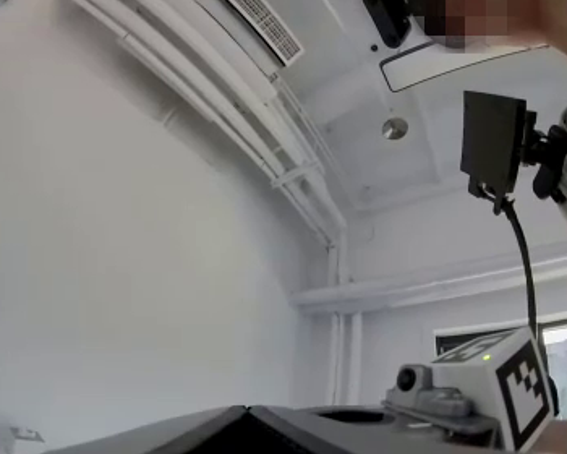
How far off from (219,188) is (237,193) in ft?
0.660

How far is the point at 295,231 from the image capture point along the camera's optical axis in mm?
2674

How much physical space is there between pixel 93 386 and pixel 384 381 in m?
2.070

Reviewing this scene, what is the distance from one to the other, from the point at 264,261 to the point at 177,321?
0.982 meters

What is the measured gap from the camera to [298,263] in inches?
99.73

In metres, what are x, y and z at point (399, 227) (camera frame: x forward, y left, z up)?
(2.442, -1.162, 0.018)

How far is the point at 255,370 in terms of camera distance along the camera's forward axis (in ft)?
5.181

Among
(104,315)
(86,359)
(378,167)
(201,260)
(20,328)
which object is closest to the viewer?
(20,328)

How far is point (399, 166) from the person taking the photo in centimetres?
253.7

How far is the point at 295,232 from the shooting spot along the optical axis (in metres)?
2.666

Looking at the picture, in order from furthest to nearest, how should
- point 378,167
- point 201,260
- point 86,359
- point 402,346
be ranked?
1. point 378,167
2. point 402,346
3. point 201,260
4. point 86,359

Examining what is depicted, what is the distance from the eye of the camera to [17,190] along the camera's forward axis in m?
0.733

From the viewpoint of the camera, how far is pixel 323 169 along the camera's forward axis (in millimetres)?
2229

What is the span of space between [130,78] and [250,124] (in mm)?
942

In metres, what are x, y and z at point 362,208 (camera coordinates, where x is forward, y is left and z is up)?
(2.717, -0.856, 0.214)

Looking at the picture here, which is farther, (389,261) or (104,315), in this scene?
(389,261)

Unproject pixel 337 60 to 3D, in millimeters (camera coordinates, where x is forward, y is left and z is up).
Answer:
(1870, -462, 1331)

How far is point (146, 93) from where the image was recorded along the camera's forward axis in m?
1.564

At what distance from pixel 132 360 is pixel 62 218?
79.1 centimetres

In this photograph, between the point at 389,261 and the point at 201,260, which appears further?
the point at 389,261

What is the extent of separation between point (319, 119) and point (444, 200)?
1459mm

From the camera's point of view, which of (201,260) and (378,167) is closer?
(201,260)

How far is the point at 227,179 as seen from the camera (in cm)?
200.1
